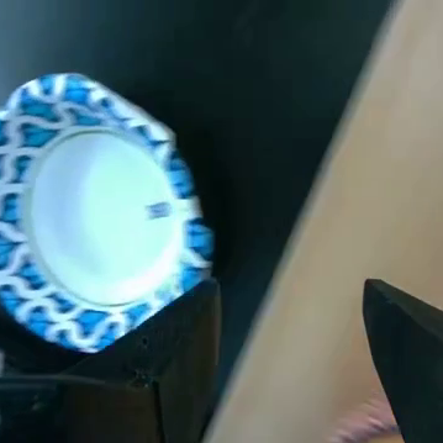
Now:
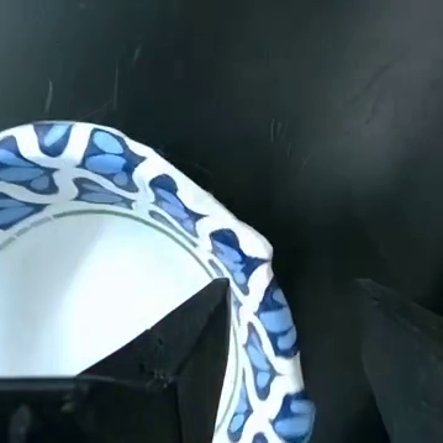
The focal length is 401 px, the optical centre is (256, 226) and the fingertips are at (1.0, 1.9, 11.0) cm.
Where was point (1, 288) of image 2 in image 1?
[47, 187]
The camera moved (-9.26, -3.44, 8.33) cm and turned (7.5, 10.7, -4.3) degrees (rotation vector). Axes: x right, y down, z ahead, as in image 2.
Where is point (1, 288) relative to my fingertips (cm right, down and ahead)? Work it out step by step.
Same point in image 1: (47, 187)
Lens distortion: small
With the camera's turn undone = (47, 187) rotated by (-7.5, -10.7, 4.3) degrees = (-56, 218)
Disparity in y = 218 - 288 = -70 px
Pixels from centre = 218 - 226 = -8 px
Depth = (focal length * move down - pixels from centre * move ahead) / disparity = (401 * (-3.44) - (-8) * 8.33) / (-70) = (-1379.44 - (-66.64)) / (-70) = -1312.8 / (-70) = 18.8 cm
Right of the camera = (x - centre x) * depth / focal length = (1 - 256) * 18.8 / 401 = -12.0 cm
Down from the camera = (y - centre y) * depth / focal length = (288 - 226) * 18.8 / 401 = 2.9 cm
Offset = (right, down, depth) - fingertips = (-12.0, 2.9, 18.8) - (1.0, 1.9, 11.0) = (-13.0, 1.0, 7.8) cm
Would closing now pinch that exact spot? no
